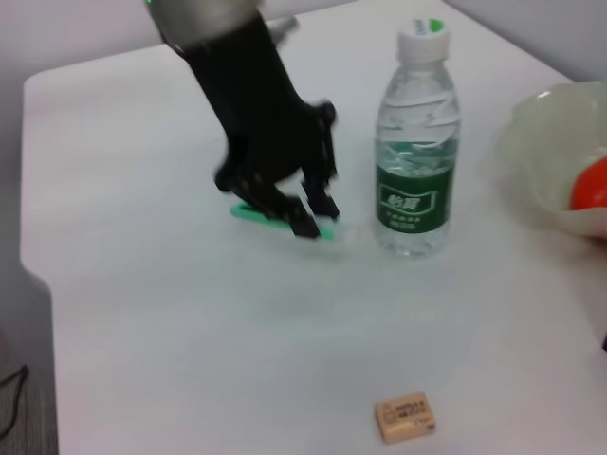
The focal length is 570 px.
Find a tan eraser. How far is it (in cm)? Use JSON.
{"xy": [406, 419], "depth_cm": 34.4}
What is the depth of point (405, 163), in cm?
40.5
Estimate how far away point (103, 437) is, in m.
0.364
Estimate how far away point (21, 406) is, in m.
1.323
